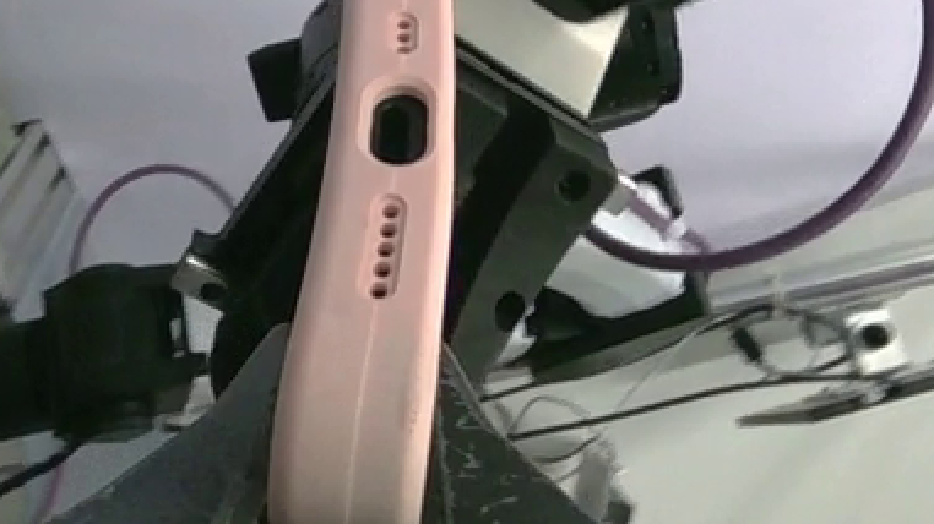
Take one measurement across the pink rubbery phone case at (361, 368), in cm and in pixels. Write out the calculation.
Real span ≈ 1.3 cm
Edges: (285, 361), (436, 376)
Span in the image = √((436 - 285)² + (376 - 361)²) = 152 px
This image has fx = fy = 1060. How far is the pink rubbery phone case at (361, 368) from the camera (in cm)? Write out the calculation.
Depth = focal length · real span / span in the image = 1060 · 1.3 / 152 = 9.1 cm
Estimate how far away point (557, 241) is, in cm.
24.9
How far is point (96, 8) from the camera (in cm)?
77.7
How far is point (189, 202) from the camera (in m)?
0.866
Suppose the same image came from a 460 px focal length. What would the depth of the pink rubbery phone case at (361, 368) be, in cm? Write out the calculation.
Depth = focal length · real span / span in the image = 460 · 1.3 / 152 = 3.9 cm
